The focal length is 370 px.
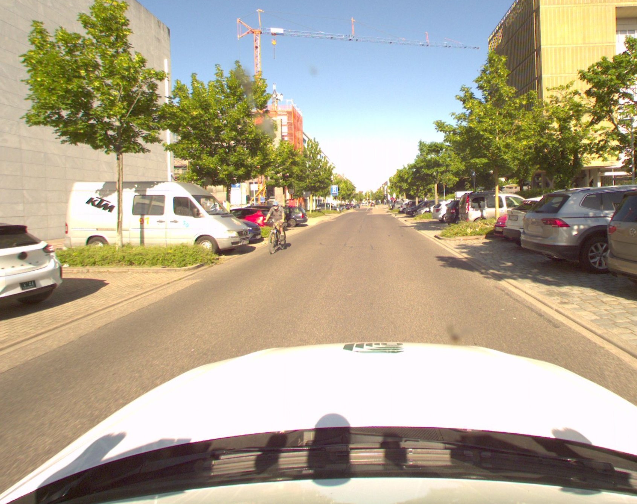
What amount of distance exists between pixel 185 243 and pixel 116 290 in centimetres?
317

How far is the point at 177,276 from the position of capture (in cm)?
917

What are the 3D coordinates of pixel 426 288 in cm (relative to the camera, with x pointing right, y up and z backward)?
(187, -61, -618)

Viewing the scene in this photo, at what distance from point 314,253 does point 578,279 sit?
7037mm

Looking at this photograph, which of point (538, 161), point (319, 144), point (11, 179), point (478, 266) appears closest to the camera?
point (478, 266)

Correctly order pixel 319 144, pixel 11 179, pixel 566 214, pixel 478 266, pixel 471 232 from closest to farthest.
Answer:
1. pixel 566 214
2. pixel 478 266
3. pixel 471 232
4. pixel 11 179
5. pixel 319 144

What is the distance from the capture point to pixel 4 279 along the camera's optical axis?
6051mm

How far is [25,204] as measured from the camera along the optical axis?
1832 cm

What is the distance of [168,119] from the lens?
37.0 feet

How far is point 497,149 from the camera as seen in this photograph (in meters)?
12.4

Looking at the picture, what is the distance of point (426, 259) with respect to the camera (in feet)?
29.7

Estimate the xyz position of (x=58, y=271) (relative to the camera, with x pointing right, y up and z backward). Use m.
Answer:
(-4.36, -0.27, -7.01)

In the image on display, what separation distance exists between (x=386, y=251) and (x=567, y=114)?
22.7 metres

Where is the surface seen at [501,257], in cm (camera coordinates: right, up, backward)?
(462, -15, -875)

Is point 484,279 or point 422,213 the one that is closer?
point 484,279

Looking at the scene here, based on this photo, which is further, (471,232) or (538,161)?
(538,161)

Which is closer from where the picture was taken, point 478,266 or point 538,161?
point 478,266

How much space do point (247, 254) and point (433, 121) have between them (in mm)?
9274

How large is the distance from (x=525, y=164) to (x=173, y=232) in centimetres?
3080

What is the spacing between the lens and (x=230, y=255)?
40.4 ft

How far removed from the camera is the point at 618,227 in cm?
490

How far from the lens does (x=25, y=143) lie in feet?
59.3

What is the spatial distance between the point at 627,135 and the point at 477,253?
12506 millimetres
